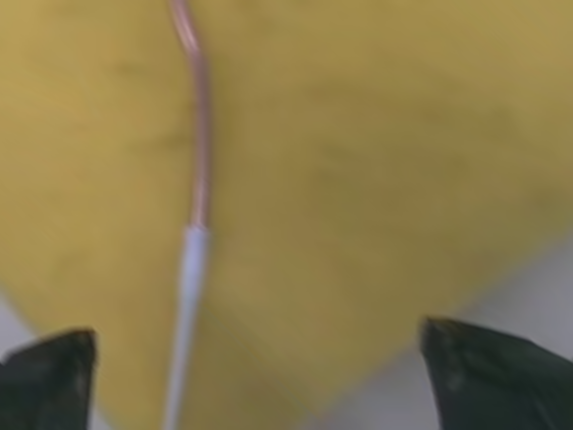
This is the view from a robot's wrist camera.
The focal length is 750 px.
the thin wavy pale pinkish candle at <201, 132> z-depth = 0.14 m
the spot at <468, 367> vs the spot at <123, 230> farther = The spot at <123, 230>
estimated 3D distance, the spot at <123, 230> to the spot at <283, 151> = 0.03 m
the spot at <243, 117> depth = 0.14 m
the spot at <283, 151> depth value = 0.14 m
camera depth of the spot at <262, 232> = 0.14 m
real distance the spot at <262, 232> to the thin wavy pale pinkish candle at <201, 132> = 0.02 m
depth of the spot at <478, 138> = 0.14 m
